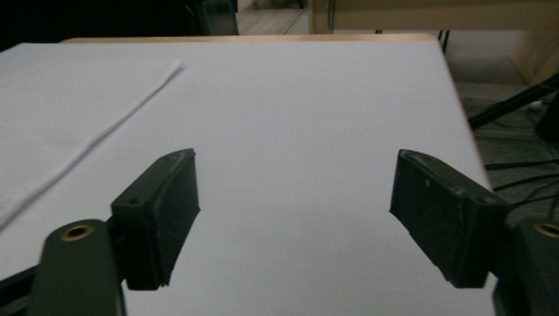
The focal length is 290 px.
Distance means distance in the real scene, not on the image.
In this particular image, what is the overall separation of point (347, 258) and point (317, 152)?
0.10 metres

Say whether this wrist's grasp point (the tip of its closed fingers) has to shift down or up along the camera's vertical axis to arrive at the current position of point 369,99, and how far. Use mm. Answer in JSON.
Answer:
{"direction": "up", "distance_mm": 65}

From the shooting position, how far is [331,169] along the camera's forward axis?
221 mm

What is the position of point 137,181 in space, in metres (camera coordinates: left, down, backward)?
(0.037, 0.006, -0.076)

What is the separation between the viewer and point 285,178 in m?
0.22

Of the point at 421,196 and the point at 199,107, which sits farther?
the point at 199,107

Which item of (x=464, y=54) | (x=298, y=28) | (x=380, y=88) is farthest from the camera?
(x=298, y=28)

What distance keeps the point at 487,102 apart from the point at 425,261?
1.33 metres

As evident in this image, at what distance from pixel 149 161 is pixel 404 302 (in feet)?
0.73

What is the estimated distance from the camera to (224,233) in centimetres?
18.9

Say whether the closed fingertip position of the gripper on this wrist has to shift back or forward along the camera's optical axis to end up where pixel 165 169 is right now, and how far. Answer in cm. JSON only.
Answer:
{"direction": "back", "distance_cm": 3.1}

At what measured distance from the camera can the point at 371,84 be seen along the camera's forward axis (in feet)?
1.01

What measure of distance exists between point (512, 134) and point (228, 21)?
4.359ft

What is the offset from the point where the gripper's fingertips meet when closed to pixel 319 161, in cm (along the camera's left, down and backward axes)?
(-2.4, -0.4, -11.7)

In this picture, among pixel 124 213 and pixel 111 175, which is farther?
pixel 111 175

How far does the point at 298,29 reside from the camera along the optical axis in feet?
6.68

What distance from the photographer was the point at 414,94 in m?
0.28

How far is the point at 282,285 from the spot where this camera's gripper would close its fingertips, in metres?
0.08

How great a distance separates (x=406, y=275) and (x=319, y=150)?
11.6cm

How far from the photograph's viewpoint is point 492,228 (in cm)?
6.5

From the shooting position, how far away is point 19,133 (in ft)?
1.07

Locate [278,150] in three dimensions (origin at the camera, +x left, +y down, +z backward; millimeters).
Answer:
(0, -6, -246)

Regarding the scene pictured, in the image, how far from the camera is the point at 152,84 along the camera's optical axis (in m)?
0.38

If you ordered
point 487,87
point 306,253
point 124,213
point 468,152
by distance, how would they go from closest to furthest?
1. point 124,213
2. point 306,253
3. point 468,152
4. point 487,87

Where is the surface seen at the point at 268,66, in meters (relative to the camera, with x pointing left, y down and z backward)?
(0.014, -0.122, -0.384)

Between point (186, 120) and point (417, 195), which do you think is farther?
point (186, 120)

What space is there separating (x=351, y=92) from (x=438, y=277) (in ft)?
0.66
